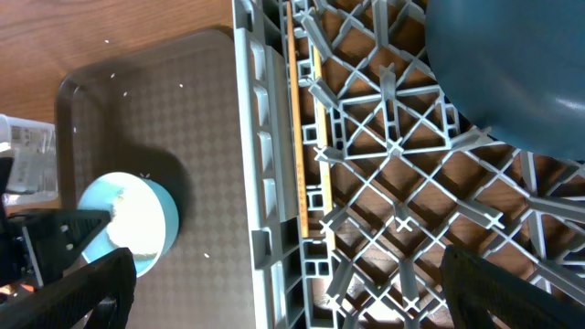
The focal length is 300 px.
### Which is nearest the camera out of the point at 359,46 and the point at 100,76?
The point at 359,46, I think.

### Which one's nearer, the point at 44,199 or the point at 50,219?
The point at 50,219, it seems.

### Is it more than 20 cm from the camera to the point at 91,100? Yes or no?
Yes.

